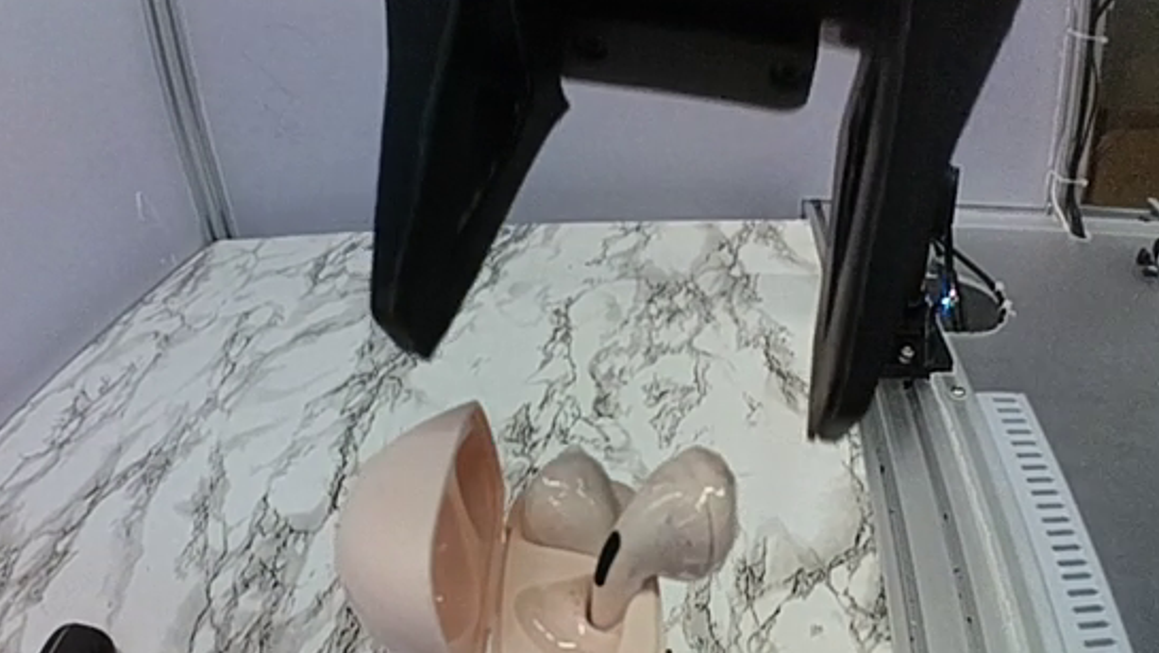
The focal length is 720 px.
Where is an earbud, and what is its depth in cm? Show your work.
Pixel: (675, 532)
Edges: (589, 616), (730, 475)
Size in the image = √((730 − 589)² + (616 − 475)²) = 199 px
Physical size ≈ 2.4 cm
Distance = focal length × physical size / size in the image = 720 × 2.4 / 199 = 8.7 cm
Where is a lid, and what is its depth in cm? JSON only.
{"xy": [420, 530], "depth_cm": 7.5}
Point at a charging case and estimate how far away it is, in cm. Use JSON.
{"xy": [447, 585], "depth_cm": 7.3}
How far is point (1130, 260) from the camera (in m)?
0.549
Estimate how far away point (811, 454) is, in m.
0.399
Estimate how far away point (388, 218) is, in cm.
8.9
